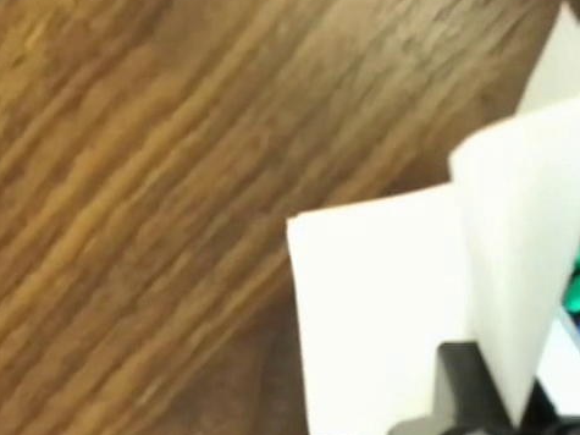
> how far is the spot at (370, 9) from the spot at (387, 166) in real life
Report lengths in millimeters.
31 mm
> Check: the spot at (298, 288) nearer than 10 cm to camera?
no
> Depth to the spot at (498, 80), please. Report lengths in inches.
7.0 in
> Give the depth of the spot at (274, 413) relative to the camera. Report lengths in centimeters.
19.2 cm
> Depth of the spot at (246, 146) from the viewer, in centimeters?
18.8 cm
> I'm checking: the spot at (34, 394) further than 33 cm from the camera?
no
